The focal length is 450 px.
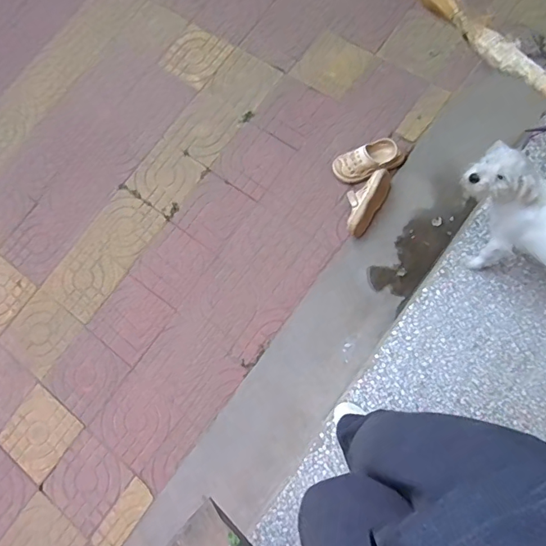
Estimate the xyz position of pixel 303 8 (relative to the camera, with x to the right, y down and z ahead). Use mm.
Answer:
(121, -1058, 1792)

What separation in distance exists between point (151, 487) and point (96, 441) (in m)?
0.24

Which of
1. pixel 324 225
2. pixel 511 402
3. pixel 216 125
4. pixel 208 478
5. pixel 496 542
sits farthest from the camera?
pixel 216 125

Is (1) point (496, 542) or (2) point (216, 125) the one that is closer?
(1) point (496, 542)

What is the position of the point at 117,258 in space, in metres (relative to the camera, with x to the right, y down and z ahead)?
(-0.585, -0.053, 1.655)

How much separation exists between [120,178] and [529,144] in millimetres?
1417

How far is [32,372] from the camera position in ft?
5.17

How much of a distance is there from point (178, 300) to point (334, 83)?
102.3cm

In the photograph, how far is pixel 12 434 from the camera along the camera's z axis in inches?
60.11

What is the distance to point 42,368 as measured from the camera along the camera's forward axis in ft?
5.17

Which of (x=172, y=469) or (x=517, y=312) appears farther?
(x=172, y=469)

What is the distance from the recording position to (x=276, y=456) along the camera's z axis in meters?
1.41

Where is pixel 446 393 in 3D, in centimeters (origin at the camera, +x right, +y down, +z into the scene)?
(47.0, 32.9, 122.7)

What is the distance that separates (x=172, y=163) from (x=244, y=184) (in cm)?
30.5

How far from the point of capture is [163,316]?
158.7 centimetres

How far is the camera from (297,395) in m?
1.45

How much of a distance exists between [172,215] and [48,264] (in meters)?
0.51

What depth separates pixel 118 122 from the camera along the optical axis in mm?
1809

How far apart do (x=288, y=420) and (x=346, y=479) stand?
683 mm

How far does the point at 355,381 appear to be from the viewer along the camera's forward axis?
4.226 ft

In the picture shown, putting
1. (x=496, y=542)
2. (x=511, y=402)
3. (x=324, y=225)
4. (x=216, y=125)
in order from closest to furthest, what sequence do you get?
(x=496, y=542), (x=511, y=402), (x=324, y=225), (x=216, y=125)

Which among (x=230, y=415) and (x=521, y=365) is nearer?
(x=521, y=365)

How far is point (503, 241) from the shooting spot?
45.70 inches
